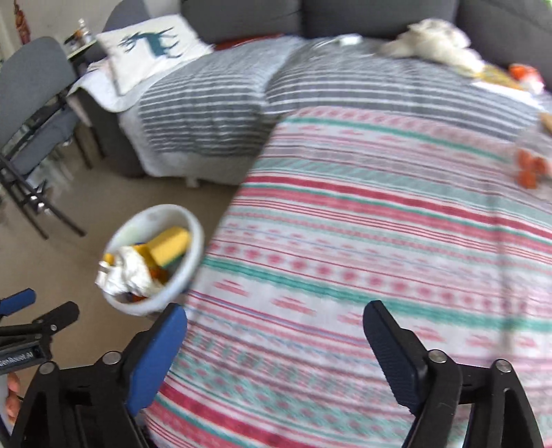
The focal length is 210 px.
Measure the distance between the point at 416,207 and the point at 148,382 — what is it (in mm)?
347

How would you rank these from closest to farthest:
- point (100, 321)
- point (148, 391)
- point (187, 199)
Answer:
1. point (148, 391)
2. point (100, 321)
3. point (187, 199)

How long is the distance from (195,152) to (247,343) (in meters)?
0.63

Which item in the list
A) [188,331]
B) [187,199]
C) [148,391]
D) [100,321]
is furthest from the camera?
[187,199]

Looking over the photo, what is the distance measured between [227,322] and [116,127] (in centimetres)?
93.1

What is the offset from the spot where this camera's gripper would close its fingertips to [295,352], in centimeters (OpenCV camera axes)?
(2.0, 8.5, 7.6)

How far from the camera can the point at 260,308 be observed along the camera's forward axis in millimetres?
240

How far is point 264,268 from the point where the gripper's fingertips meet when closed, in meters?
0.14

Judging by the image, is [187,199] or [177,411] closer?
[177,411]

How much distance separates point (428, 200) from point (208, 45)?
3.337 ft

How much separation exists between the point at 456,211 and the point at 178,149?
2.515 feet

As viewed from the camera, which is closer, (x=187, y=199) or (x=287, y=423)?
(x=287, y=423)

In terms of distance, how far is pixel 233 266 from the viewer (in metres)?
0.28

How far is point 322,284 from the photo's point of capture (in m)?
0.25

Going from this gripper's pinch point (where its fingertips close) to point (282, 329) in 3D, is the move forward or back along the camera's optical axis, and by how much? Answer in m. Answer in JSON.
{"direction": "forward", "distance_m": 0.093}

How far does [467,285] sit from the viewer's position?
0.677 ft

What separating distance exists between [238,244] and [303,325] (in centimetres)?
13.4

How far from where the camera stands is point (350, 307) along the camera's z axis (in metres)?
0.23

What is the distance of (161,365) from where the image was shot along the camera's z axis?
76 mm

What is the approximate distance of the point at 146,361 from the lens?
0.07m

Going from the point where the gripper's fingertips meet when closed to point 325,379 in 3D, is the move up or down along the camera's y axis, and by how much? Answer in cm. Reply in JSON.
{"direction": "down", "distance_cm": 10.7}

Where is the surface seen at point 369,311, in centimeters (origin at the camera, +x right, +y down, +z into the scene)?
(4.5, 4.0, 9.9)

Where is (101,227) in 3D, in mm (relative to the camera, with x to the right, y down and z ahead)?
(-794, -3, 860)

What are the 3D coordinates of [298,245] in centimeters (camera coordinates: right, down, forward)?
(3.0, 2.2, 28.5)

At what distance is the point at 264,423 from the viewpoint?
0.16m

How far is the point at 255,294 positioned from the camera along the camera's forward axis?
25.2cm
